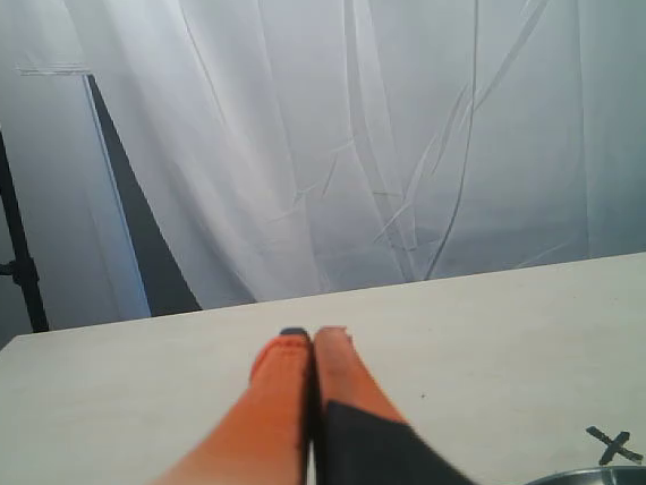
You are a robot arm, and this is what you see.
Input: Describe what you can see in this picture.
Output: Blurry orange and black gripper fingers point over a pale tabletop, with a wrinkled whitish sheet hanging behind it, a black pole at the left and part of a metallic rim at the lower right.
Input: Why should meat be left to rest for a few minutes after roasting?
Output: Resting helps the meat hold on to its juices when it is cut.
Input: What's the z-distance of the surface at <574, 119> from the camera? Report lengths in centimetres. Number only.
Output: 77.6
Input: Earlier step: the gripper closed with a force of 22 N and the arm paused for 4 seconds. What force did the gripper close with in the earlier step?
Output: 22 N
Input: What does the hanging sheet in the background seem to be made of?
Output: It seems to be made of thin plastic or fabric.
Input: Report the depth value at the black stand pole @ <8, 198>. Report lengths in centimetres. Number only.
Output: 75.7
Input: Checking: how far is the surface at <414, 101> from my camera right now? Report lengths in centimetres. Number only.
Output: 76.9
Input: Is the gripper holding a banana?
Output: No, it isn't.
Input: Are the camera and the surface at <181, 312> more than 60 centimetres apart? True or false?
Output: True
